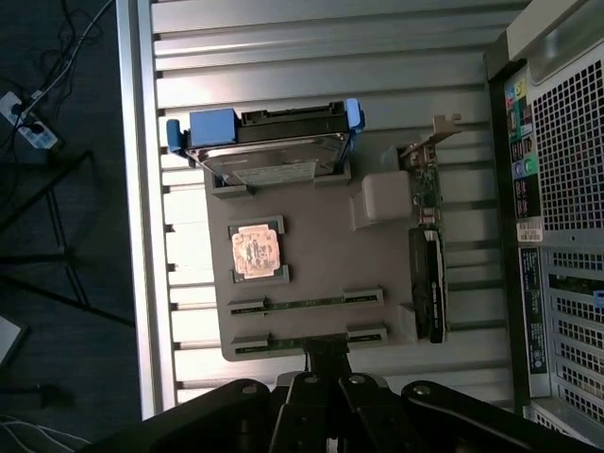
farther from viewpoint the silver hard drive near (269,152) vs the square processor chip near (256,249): The square processor chip
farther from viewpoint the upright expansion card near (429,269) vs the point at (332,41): The point at (332,41)
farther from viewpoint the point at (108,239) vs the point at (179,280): The point at (108,239)
